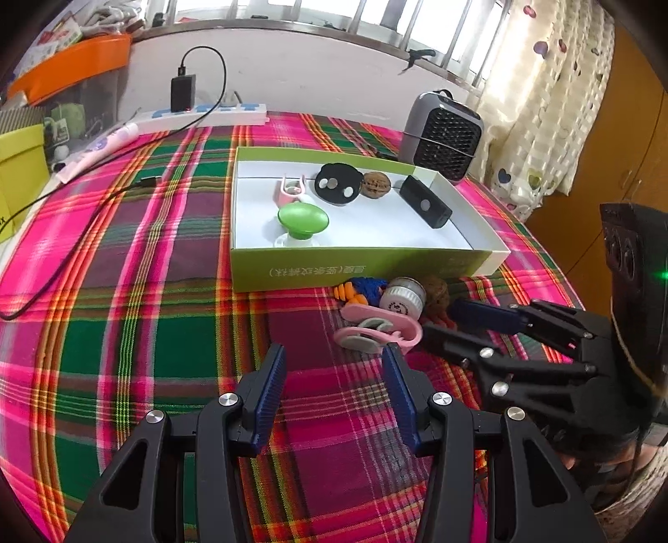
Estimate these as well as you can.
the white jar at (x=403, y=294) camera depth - 148 millimeters
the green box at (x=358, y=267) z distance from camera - 158 millimeters
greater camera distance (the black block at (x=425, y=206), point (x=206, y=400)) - the black block at (x=425, y=206)
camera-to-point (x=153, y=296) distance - 132 millimeters
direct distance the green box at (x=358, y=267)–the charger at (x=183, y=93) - 417 millimeters
